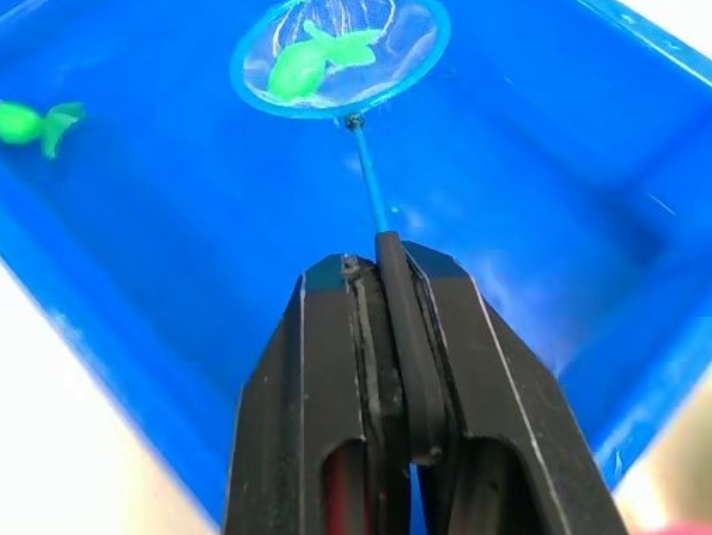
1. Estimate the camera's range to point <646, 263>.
Roughly 20.4 centimetres
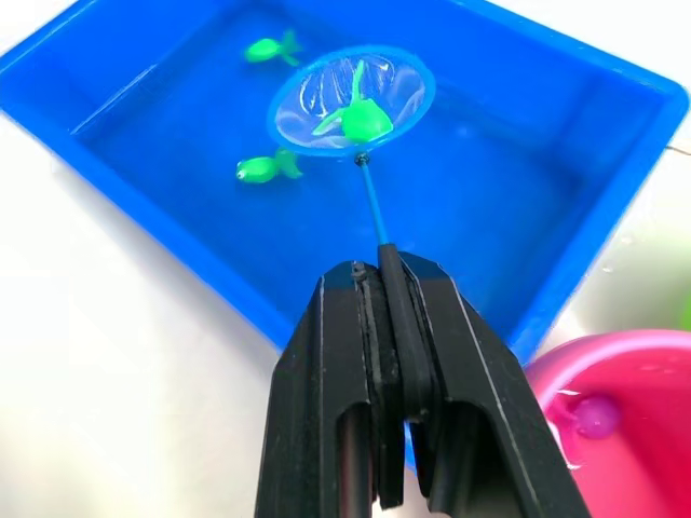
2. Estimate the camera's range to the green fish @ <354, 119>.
Roughly 18.3 centimetres
